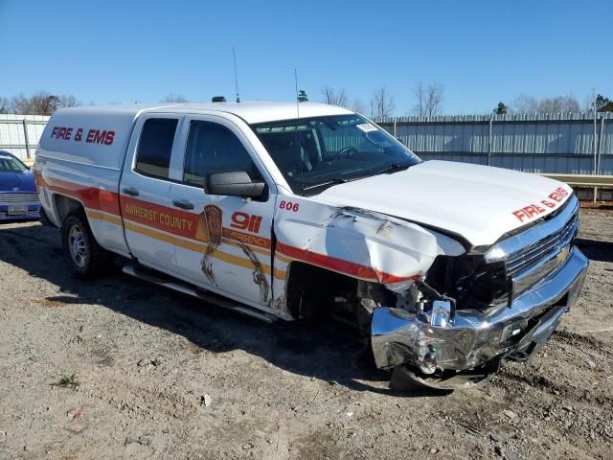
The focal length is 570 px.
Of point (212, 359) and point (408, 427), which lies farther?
point (212, 359)

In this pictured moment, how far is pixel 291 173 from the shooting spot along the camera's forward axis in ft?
14.5

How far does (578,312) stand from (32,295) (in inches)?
225

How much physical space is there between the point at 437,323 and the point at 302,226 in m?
1.17

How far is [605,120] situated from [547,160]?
2.21 metres

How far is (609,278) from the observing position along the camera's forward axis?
6.27 metres

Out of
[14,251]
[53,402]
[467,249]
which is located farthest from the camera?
[14,251]

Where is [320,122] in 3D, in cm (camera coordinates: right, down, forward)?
(13, -99, 523)

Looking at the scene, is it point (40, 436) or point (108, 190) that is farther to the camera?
point (108, 190)

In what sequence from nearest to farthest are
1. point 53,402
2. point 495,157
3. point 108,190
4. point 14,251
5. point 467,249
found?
1. point 467,249
2. point 53,402
3. point 108,190
4. point 14,251
5. point 495,157

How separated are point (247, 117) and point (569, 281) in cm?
285

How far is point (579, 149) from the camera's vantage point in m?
17.8

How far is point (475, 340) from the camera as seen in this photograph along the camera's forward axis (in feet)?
11.2

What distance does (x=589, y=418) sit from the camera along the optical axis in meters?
3.52

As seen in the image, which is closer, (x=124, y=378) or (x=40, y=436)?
(x=40, y=436)

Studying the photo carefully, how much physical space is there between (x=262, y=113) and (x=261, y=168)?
2.50ft

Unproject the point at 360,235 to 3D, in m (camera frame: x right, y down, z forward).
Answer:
(0.35, 0.03, 3.64)

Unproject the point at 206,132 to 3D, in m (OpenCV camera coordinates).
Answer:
(-0.88, -0.86, 5.02)

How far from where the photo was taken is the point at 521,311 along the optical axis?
3.60 metres

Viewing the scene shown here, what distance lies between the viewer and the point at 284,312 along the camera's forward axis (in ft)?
14.3

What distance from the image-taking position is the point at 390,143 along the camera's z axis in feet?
17.9

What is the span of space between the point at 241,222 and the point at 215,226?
342 millimetres

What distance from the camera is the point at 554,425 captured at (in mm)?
3459
